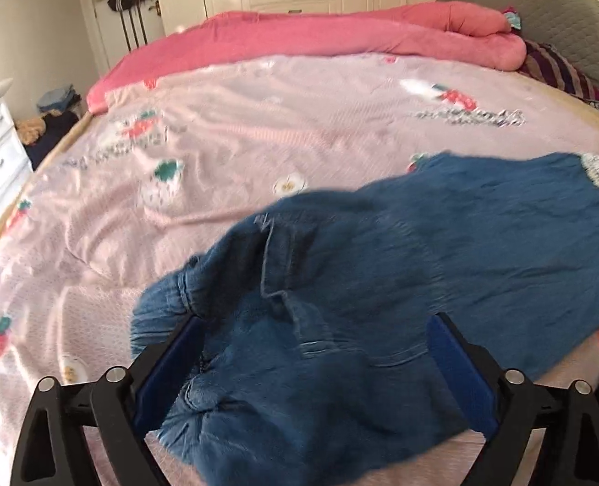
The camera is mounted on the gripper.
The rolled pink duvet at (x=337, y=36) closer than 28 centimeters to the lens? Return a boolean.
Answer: false
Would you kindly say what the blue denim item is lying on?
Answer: The pale pink printed bedding
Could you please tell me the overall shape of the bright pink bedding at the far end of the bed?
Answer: A long, rolled-up strip
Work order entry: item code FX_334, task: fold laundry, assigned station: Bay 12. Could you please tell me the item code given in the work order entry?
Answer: The item code in the work order entry is FX_334.
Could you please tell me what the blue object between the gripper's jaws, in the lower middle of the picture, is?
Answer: It is a crumpled piece of blue denim clothing.
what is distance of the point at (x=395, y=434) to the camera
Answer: around 11.1 centimeters
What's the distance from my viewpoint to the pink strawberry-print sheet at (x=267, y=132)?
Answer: around 33.7 centimeters
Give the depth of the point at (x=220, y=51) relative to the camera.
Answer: around 58.8 centimeters
